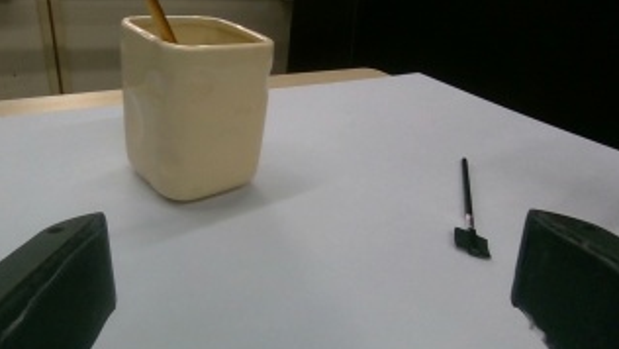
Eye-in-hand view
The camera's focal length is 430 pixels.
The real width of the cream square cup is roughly 98 mm.
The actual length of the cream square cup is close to 137 mm.
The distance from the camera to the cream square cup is 249 mm.
